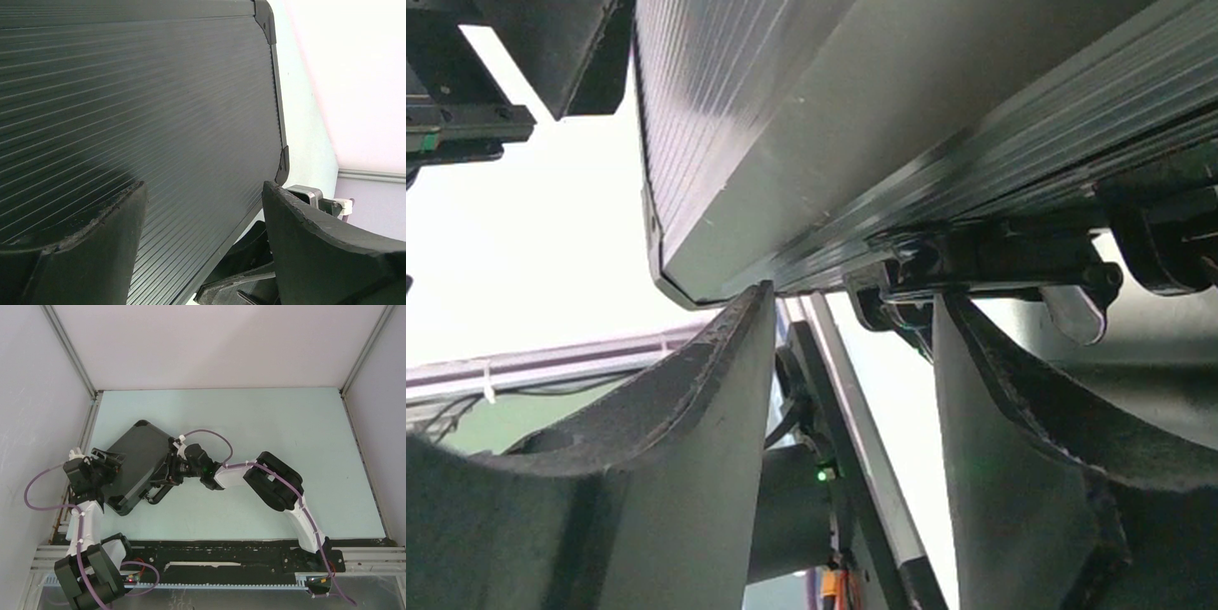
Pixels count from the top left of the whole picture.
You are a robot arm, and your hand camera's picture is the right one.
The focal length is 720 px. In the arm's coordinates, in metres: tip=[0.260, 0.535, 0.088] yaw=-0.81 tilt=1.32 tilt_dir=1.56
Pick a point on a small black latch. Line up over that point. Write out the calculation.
Small black latch: pixel (997, 264)
Spot straight below the gripper: (1014, 283)
Error right in the image ≈ 0.020 m (measured parallel to the ground, though from here the point appears left of the landing spot)
Error up in the image ≈ 0.010 m
Image right, in the arm's axes = (cos(yaw), sin(yaw)) = (cos(-0.81), sin(-0.81)) = (0.689, -0.724)
Image up, in the arm's axes = (-sin(yaw), cos(yaw)) = (0.724, 0.689)
Move = error right · image right + error up · image up = 0.020 · (0.689, -0.724) + 0.010 · (0.724, 0.689) = (0.021, -0.008) m
Goal = tip + move = (0.260, 0.535) + (0.021, -0.008) = (0.281, 0.527) m
Length of the move = √(0.021² + (-0.008)²) = 0.022 m
Lined up to begin with (within 0.02 m)? 0.022 ≥ 0.02, so no
